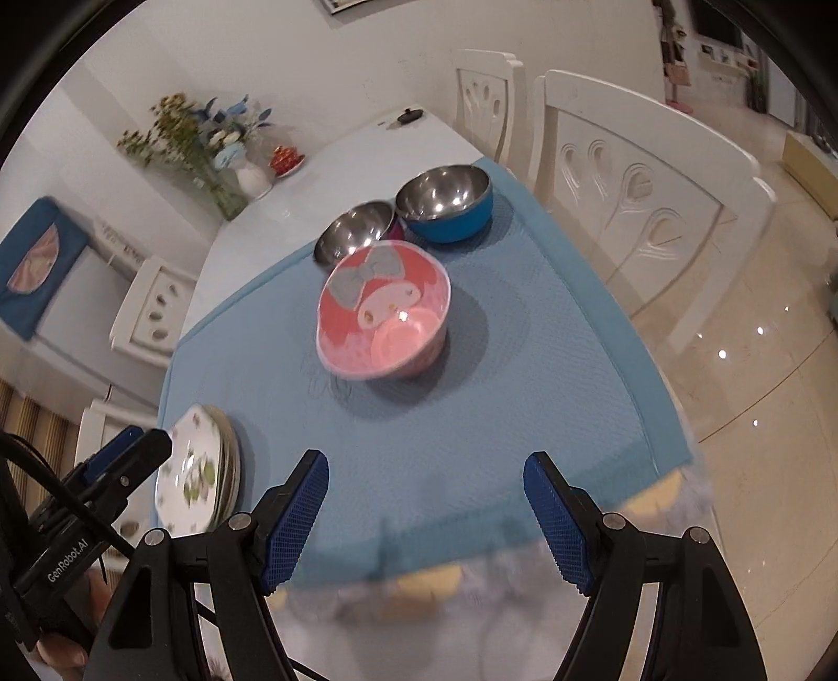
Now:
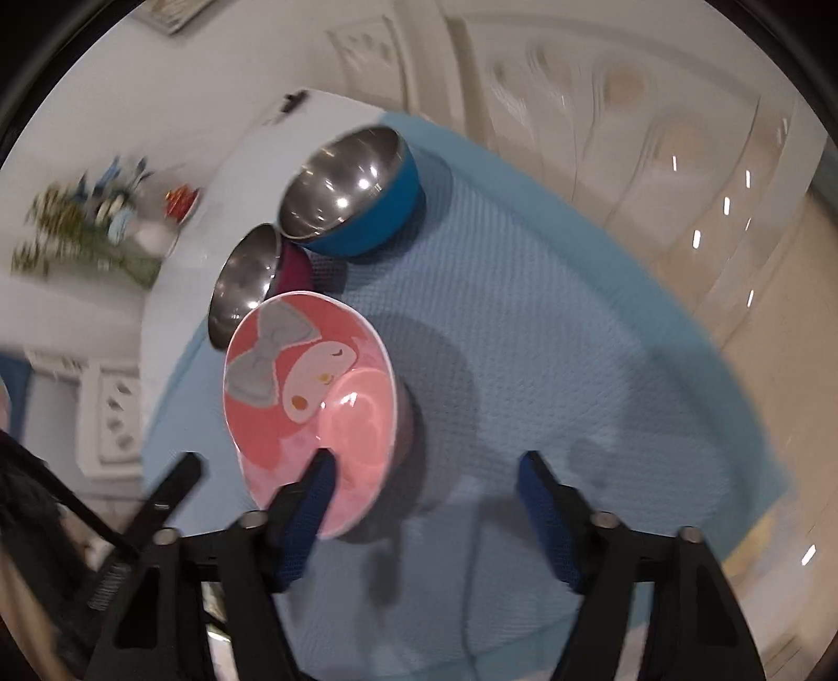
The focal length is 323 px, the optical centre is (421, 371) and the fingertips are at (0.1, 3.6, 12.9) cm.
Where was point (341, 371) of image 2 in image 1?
[405, 306]
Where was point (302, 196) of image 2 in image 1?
[415, 193]
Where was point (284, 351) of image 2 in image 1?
[375, 278]
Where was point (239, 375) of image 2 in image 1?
[340, 280]
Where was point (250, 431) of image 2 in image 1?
[332, 317]
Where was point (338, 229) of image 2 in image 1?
[431, 222]
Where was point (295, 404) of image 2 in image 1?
[365, 316]
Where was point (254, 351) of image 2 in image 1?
[356, 270]
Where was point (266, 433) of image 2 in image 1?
[341, 324]
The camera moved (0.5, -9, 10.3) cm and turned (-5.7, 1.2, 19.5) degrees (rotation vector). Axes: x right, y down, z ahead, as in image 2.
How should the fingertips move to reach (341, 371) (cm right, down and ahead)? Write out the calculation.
Match in image 1: (405, 306)
Lens distortion: small
With the camera's turn undone = (405, 306) rotated by (5.7, -1.2, -19.5) degrees = (371, 283)
Shift in y = 283 - 371 = -88 px
Pixels from centre = 283 - 371 = -88 px
Depth = (focal length · move down - pixels from centre · move ahead) / shift = (323 · (-9) - (-88) · 10.3) / (-88) = (-2907 - (-906.4)) / (-88) = -2000.6 / (-88) = 22.7 cm
Right of the camera = (x - centre x) · depth / focal length = (341 - 421) · 22.7 / 323 = -5.6 cm
Down from the camera = (y - centre y) · depth / focal length = (371 - 371) · 22.7 / 323 = 0.0 cm
Offset = (right, down, depth) - fingertips = (-5.6, 0.0, 22.7) - (0.1, 3.6, 12.9) = (-5.7, -3.6, 9.8) cm
Between the fingers? no
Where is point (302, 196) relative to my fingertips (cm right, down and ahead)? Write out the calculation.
Match in image 1: (415, 193)
Lens distortion: too large to triangulate
Depth by eye ≈ 23.2 cm
Right of the camera ≈ -10.1 cm
Down from the camera ≈ -14.8 cm
Offset = (right, down, depth) - fingertips = (-10.1, -14.8, 23.2) - (0.1, 3.6, 12.9) = (-10.2, -18.4, 10.3) cm
Between the fingers? no
